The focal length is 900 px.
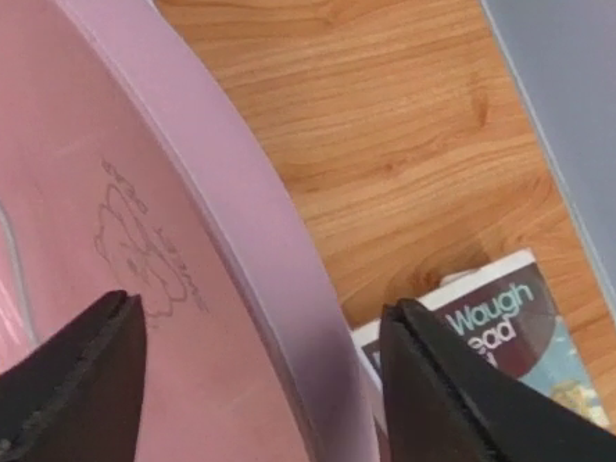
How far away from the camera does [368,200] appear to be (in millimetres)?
383

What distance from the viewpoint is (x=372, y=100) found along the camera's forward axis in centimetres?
39.6

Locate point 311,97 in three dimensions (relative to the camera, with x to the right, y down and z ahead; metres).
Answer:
(0.001, -0.057, 0.384)

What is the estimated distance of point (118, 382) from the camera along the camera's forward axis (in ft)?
0.411

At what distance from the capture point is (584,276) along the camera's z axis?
1.380 feet

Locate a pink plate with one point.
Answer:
(71,276)

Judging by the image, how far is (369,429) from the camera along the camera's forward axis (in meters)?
0.149

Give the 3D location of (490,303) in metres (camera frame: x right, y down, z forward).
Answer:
(0.073, 0.029, 0.366)

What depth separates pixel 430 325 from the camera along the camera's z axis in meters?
0.125

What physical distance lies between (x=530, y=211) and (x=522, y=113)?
4.9 centimetres

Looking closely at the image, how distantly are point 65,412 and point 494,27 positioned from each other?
42.8cm

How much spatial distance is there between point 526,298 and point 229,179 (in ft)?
0.845

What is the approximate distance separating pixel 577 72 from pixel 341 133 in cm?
14.2

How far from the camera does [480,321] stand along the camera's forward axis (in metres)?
0.362

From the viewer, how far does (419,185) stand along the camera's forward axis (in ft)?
1.298
